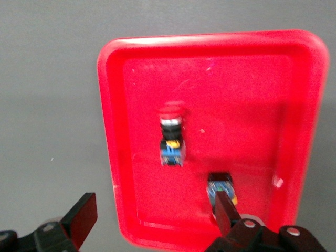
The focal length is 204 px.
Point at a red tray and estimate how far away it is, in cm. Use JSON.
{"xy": [236, 94], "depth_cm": 26.4}
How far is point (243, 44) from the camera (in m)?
0.225
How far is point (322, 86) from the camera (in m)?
0.219
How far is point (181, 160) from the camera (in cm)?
27.7
